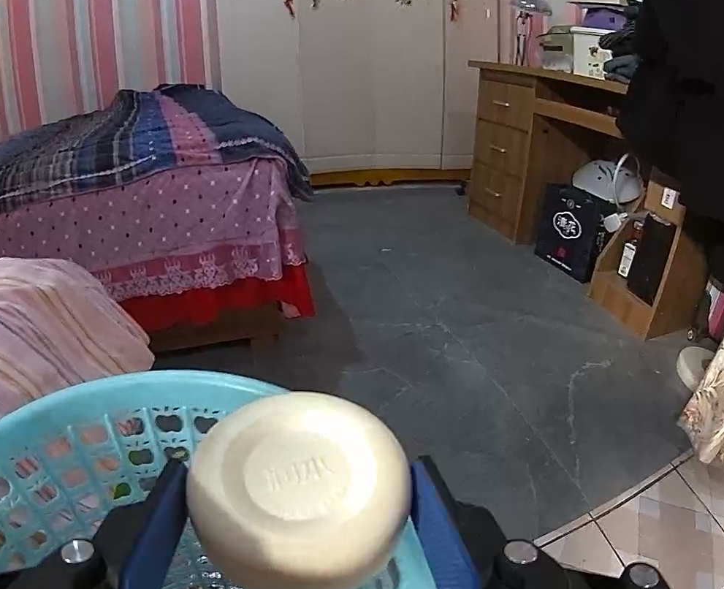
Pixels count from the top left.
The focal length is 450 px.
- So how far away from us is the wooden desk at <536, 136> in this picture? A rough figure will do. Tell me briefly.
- Roughly 1.58 meters from the viewpoint.
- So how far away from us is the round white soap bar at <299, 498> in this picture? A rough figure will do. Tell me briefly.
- Roughly 0.10 meters from the viewpoint.
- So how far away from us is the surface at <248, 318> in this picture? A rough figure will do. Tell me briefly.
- Roughly 0.99 meters from the viewpoint.
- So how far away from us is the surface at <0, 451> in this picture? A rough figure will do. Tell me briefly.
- Roughly 0.17 meters from the viewpoint.
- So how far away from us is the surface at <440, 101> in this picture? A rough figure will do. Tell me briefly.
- Roughly 2.32 meters from the viewpoint.
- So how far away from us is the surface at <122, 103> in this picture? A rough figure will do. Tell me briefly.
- Roughly 2.00 meters from the viewpoint.
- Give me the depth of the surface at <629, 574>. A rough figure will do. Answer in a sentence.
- Its depth is about 0.06 meters.
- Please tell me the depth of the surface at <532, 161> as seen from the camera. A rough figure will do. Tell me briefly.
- Somewhere near 1.62 meters.
